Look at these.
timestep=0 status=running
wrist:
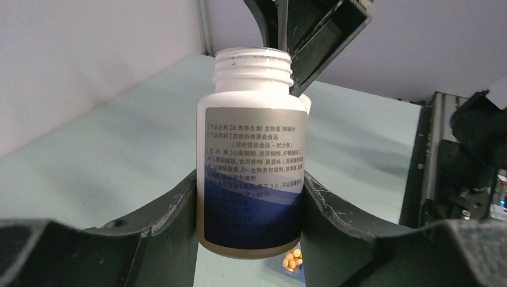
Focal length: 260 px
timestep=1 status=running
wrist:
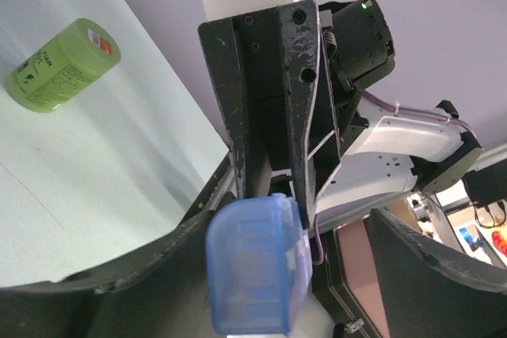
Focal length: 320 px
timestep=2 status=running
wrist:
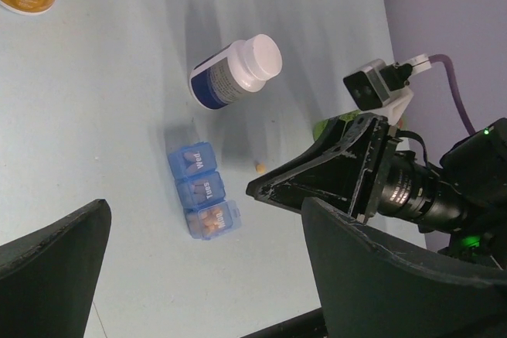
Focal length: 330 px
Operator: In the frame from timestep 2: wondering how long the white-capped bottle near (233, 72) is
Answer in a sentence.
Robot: My estimate is 9.4 cm.
